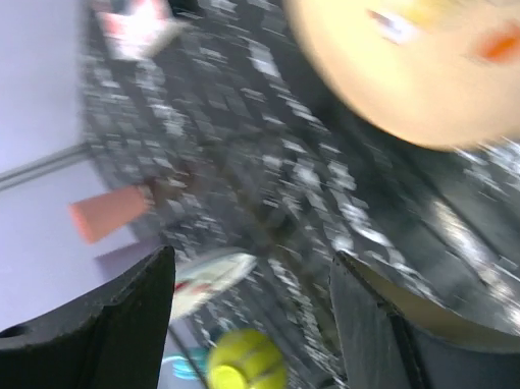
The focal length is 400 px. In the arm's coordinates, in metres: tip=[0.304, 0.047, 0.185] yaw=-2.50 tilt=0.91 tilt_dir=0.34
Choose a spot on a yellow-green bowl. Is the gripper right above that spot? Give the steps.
Yellow-green bowl: pixel (246, 366)
Where the gripper would land: (461, 132)
Gap right in the image ≈ -0.143 m
Gap up in the image ≈ -0.358 m
Image right, in the arm's axes = (cos(yaw), sin(yaw)) = (cos(-2.50), sin(-2.50)) = (-0.801, -0.598)
Image up, in the arm's axes = (-sin(yaw), cos(yaw)) = (0.598, -0.801)
Move = gap right * image right + gap up * image up = -0.143 * (-0.801, -0.598) + (-0.358) * (0.598, -0.801) = (-0.100, 0.372) m
New position = tip + move = (0.304, 0.047) + (-0.100, 0.372) = (0.204, 0.419) m
Length of the move = sqrt((-0.100)^2 + 0.372^2) = 0.385 m
Lined up (within 0.02 m)? 0.385 >= 0.02, so no
